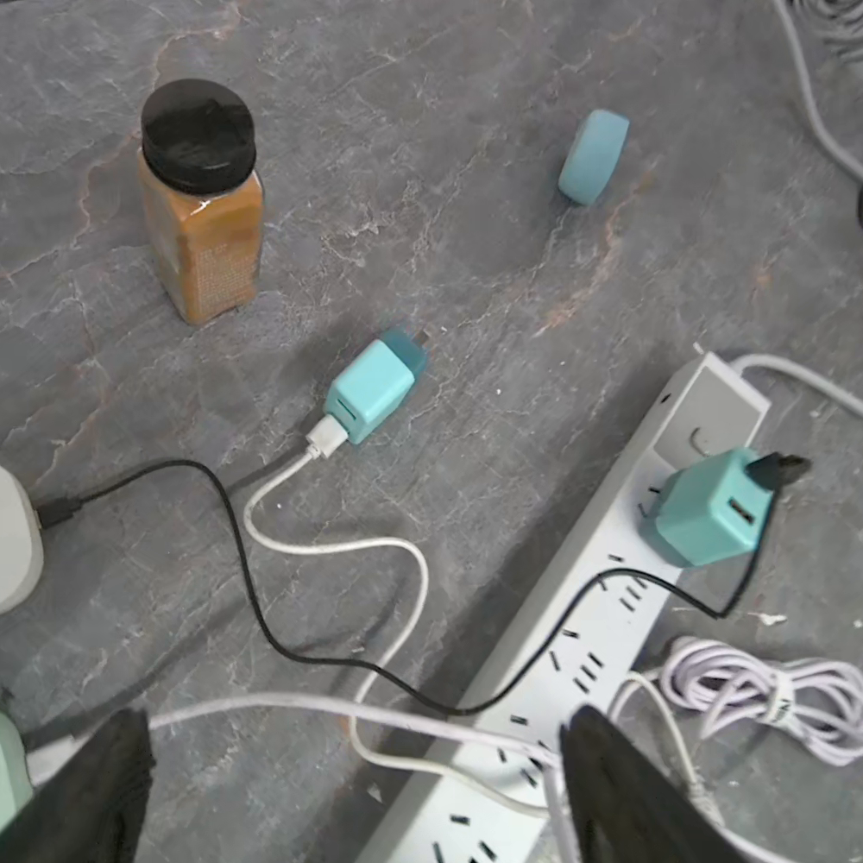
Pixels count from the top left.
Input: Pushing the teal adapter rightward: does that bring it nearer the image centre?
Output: No
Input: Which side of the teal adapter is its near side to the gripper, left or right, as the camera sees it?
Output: Left
